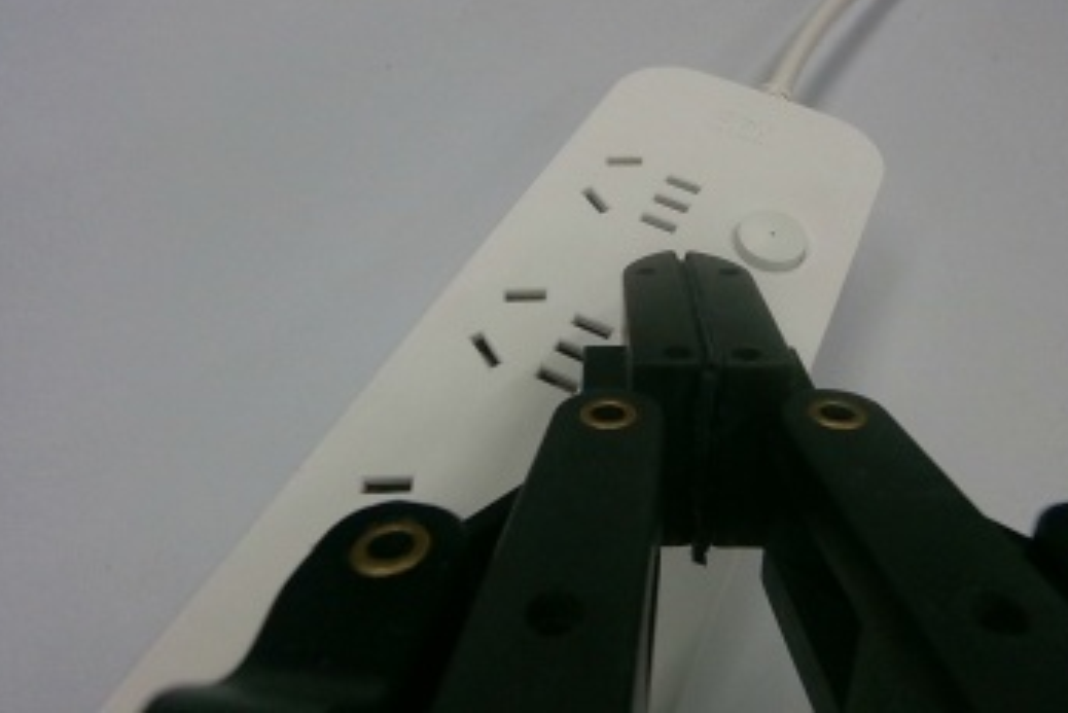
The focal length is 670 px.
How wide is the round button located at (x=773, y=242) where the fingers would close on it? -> 1.5 centimeters
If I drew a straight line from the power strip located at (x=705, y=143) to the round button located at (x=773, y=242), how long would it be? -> 3.4 centimeters
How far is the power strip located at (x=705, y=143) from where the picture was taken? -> 15.4 centimeters
